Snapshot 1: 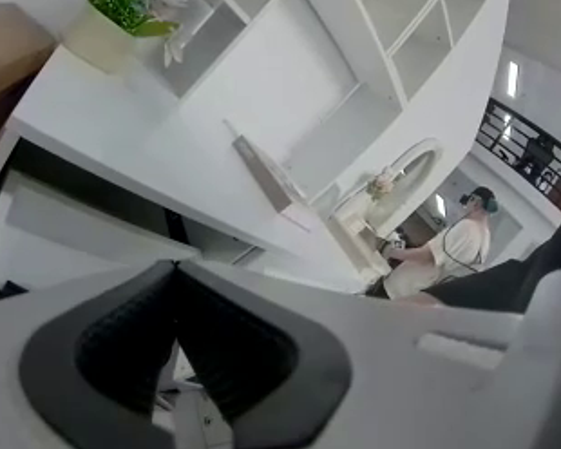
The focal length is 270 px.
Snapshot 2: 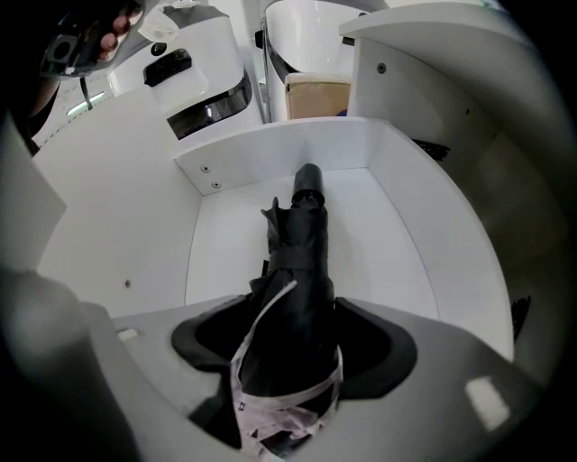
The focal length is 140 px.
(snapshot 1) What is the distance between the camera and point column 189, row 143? 0.454 m
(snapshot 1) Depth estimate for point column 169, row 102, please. 0.522 m
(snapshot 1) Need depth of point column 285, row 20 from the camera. 0.778 m
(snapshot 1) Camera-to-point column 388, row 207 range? 2.428 m
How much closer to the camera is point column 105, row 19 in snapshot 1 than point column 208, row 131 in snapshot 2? 0.100 m
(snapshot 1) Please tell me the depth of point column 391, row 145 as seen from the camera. 1.750 m
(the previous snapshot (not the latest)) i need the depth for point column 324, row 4 0.722 m
